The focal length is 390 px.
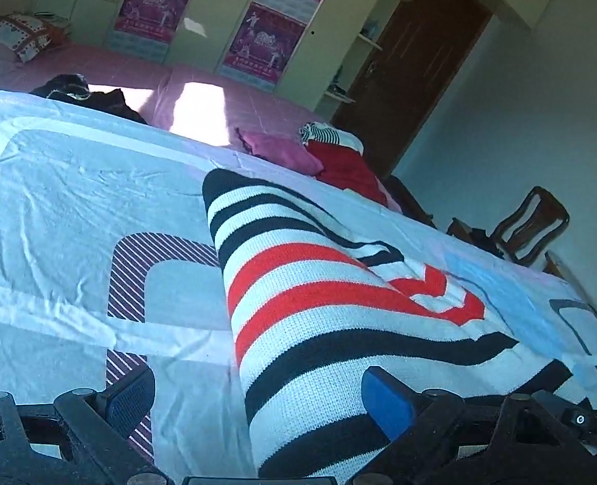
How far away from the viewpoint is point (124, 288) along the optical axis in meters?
0.23

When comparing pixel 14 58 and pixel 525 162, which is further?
pixel 525 162

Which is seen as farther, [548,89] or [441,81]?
[441,81]

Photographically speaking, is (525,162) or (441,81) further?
(441,81)

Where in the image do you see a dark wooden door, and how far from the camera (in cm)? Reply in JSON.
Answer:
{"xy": [410, 63], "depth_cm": 306.3}

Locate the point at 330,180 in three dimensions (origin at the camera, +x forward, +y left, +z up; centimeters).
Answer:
(133.4, -11.5, 21.5)

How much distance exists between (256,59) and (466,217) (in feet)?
6.61

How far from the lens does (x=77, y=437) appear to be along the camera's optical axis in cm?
6.4

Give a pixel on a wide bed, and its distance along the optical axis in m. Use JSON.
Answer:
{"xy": [116, 78], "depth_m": 1.402}

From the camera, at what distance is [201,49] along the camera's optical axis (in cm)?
221.3

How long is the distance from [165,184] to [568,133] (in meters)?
2.90

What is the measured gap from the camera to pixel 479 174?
291.2 centimetres

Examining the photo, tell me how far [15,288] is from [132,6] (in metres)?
2.43

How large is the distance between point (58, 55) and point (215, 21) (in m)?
1.10

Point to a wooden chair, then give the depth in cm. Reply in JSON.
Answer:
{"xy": [528, 227], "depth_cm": 231.9}

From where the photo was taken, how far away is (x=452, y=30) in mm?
2906

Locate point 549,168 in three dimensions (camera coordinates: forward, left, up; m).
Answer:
(2.331, -1.832, 0.578)

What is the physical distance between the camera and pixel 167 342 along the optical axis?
21.2 centimetres

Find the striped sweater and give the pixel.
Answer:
[312,294]

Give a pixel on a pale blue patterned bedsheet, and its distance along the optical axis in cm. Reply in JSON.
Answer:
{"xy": [3, 202], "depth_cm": 22.0}

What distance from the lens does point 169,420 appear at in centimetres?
17.4

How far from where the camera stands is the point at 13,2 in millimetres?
1335
